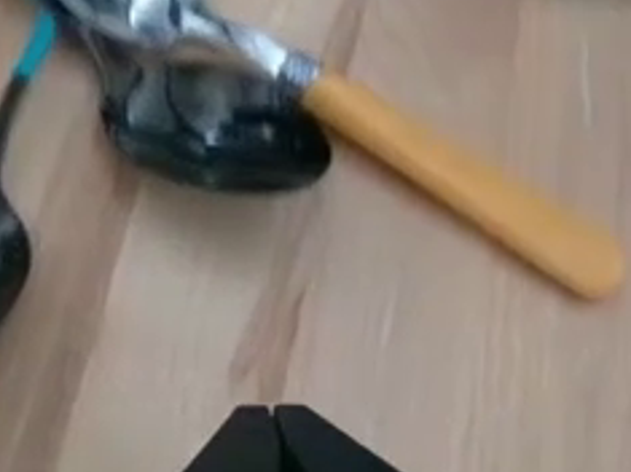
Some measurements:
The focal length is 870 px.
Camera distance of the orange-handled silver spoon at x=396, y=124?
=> 23.7 centimetres
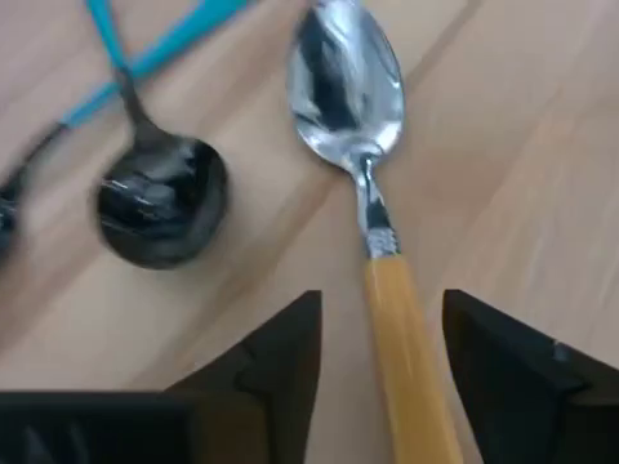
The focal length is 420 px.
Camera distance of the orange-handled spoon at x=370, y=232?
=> 13.2 centimetres
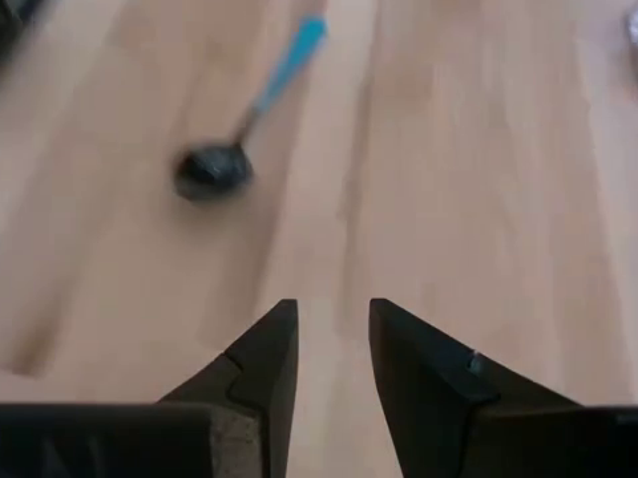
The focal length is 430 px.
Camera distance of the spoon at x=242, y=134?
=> 27.3 centimetres
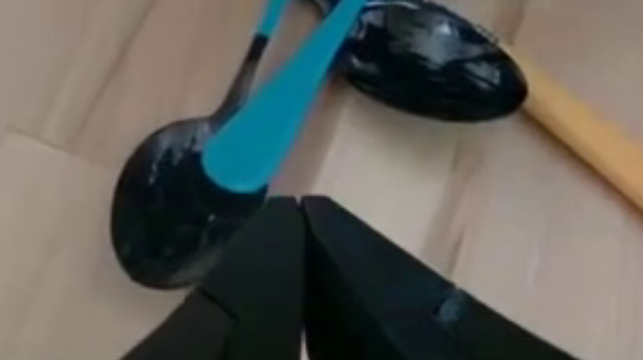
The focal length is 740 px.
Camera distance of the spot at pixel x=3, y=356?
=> 19.7 centimetres
